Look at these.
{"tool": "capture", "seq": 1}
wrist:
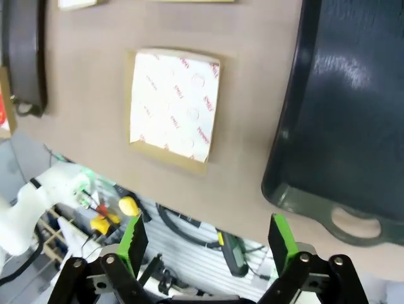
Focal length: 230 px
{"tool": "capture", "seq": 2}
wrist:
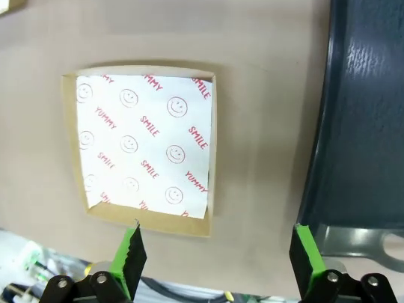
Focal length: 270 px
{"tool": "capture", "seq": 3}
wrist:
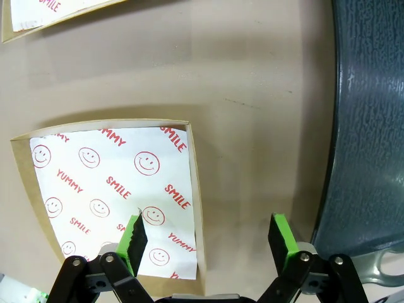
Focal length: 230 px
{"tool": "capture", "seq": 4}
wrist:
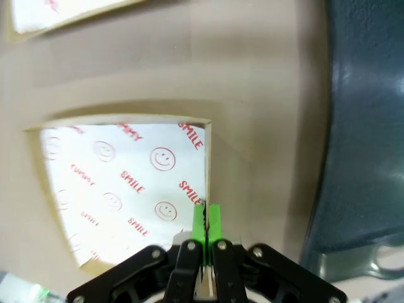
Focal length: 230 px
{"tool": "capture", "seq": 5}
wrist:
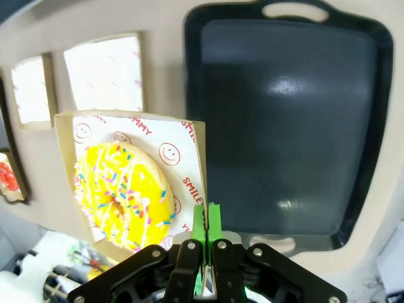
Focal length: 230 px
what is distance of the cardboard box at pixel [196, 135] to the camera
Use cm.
~13.7 cm
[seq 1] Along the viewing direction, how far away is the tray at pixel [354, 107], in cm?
~20.5 cm
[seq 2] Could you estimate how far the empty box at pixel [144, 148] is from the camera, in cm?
~24.5 cm
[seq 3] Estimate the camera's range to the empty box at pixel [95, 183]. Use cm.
~15.9 cm
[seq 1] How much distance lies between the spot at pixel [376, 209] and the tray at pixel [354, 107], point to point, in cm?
~14.3 cm
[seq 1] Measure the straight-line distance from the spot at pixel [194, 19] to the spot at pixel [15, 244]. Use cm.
~69.6 cm
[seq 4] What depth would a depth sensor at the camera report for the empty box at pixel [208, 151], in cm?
~14.0 cm
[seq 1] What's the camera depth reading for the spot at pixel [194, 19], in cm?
~23.9 cm
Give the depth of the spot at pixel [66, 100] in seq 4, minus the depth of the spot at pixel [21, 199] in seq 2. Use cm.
-18.2 cm
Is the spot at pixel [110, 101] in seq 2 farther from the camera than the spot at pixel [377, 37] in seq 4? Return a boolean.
true
